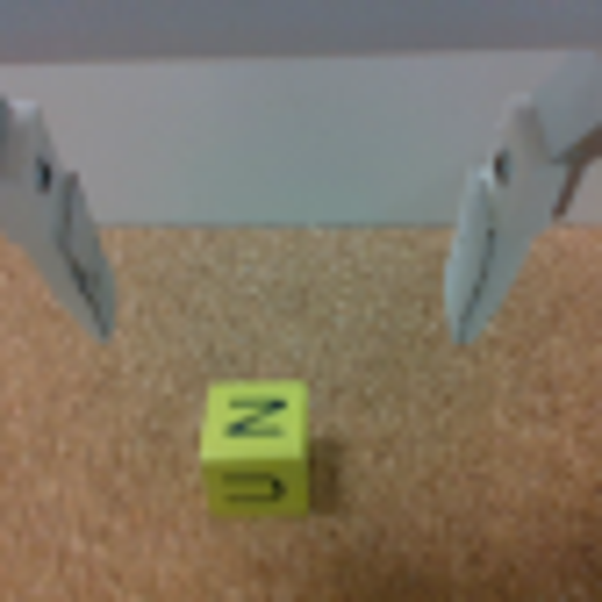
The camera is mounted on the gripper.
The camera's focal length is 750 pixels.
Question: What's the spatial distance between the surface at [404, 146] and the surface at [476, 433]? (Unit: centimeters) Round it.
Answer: roughly 15 centimeters

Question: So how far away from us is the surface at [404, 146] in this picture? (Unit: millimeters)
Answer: It's roughly 370 millimeters from the lens.

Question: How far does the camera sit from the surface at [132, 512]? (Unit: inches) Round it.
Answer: Maybe 11 inches.

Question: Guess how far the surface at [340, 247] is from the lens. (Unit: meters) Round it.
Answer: I'd say 0.38 meters.

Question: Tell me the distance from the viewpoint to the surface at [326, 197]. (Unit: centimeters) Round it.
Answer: Estimated at 39 centimeters.

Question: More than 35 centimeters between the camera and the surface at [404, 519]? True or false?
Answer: False.

